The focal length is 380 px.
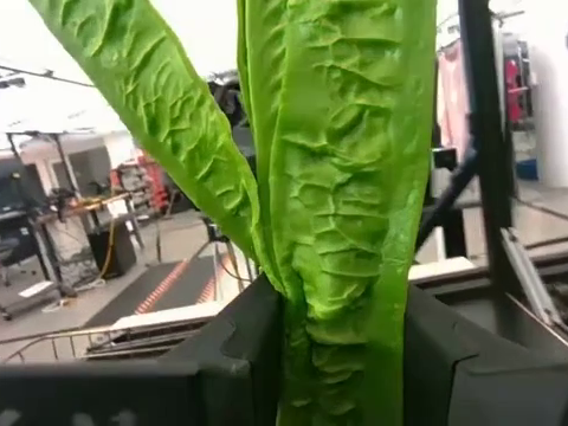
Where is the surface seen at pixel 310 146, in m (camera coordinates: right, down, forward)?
(0.005, -0.013, 0.074)

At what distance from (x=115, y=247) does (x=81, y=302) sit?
2.060 feet

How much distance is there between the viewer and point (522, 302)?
556mm

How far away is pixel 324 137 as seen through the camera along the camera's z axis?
7.3 centimetres

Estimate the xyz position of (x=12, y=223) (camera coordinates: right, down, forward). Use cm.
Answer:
(-251.1, 9.3, 357.4)

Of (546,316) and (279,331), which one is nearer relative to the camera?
(279,331)

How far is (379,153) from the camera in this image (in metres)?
0.07

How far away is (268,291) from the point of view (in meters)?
0.09

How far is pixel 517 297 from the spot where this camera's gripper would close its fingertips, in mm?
582

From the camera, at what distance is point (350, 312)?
0.08 m

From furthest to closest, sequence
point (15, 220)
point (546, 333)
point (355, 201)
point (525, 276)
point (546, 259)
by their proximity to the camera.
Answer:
point (15, 220), point (546, 259), point (525, 276), point (546, 333), point (355, 201)

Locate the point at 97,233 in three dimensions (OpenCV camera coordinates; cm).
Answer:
(-182.1, 20.2, 377.6)

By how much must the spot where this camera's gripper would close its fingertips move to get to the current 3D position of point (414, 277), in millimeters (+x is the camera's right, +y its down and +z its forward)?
(223, 96, 572)

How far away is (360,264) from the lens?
0.07m

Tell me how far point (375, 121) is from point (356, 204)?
0.02 meters

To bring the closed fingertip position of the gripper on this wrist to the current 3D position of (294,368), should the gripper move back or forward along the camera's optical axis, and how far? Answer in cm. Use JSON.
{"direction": "back", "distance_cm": 2.8}

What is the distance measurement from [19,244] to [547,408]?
14.990 ft

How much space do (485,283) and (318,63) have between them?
25.31 inches

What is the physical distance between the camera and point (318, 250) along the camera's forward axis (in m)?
0.08

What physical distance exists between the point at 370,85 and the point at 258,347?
0.05 m

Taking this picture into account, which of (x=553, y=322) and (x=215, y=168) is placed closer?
(x=215, y=168)

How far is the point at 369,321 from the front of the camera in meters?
0.08

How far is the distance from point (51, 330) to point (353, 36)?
349.4cm

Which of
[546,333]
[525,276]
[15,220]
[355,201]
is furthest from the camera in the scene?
[15,220]

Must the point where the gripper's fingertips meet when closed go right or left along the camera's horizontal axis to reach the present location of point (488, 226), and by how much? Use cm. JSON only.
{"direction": "right", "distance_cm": 30.8}

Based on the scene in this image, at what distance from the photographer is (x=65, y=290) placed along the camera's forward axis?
3.56 metres

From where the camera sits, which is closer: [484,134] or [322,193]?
[322,193]
